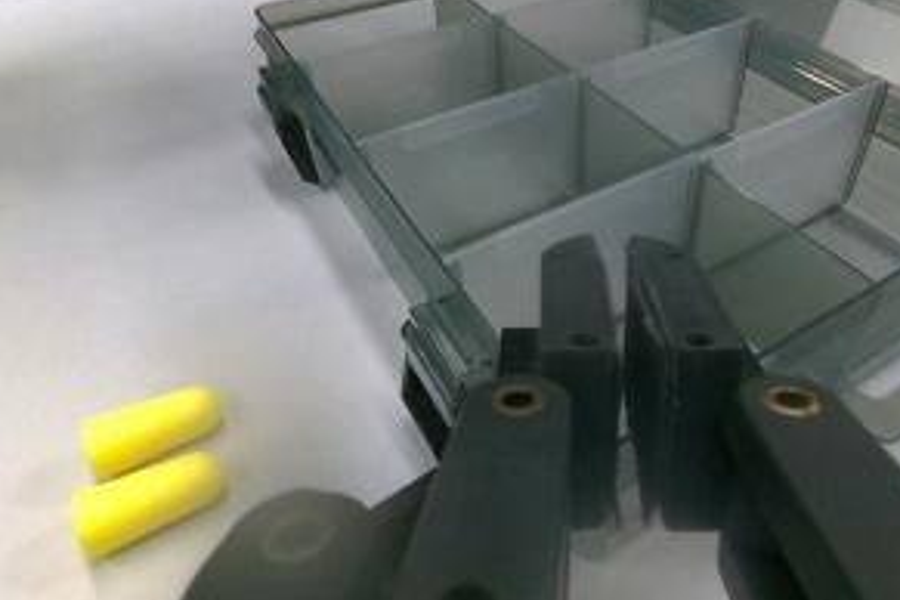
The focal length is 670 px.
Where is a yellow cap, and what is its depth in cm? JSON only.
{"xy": [131, 505], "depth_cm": 12.2}
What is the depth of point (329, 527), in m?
0.05
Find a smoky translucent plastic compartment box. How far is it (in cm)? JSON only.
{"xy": [765, 103], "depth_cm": 21.3}
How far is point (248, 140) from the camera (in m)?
0.24
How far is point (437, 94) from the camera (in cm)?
21.3
